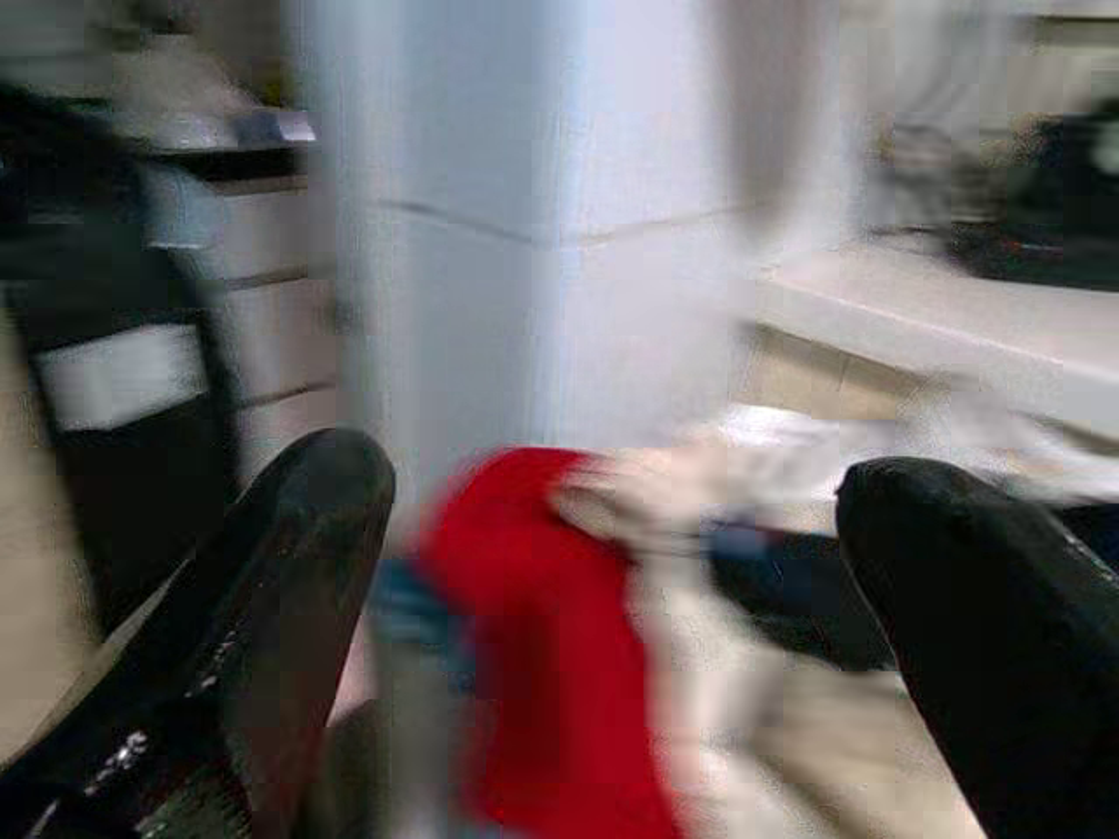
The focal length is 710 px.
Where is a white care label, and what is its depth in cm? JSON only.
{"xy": [107, 383], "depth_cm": 37.0}
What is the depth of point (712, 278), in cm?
43.9
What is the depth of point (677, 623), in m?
0.226
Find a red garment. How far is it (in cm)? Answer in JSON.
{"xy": [562, 769], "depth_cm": 20.8}
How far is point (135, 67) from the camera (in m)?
0.993
